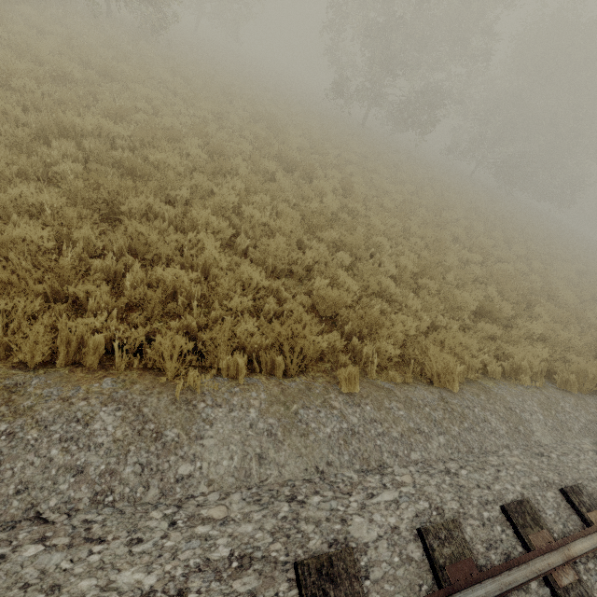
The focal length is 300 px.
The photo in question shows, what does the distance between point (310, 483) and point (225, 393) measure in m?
1.21

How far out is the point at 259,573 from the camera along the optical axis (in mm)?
2051

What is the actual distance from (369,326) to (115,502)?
418 centimetres

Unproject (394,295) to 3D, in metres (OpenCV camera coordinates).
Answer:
(2.15, -0.07, 6.71)

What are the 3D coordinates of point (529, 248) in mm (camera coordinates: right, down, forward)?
(12629, -2730, 16328)

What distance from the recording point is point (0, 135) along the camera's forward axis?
17.9 ft

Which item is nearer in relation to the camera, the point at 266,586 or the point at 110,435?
the point at 266,586

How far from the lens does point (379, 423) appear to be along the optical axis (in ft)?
11.8

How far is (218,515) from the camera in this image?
2.25 metres

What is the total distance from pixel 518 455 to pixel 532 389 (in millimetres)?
2428

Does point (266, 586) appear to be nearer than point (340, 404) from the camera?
Yes

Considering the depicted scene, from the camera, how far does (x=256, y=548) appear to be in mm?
2143

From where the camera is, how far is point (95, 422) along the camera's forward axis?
2471 mm

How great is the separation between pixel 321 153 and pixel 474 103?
30657 millimetres

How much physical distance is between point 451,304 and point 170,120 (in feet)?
31.6

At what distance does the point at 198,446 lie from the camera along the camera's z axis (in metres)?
2.62

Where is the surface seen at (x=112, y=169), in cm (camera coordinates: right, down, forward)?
(-374, -259, 599)

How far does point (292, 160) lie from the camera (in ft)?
38.0

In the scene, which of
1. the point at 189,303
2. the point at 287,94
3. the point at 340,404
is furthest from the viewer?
the point at 287,94

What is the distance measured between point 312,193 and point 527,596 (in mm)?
8310

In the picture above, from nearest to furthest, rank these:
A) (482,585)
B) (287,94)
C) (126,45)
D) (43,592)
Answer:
(43,592)
(482,585)
(126,45)
(287,94)

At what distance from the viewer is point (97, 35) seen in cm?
1348

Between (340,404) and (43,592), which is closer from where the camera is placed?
(43,592)
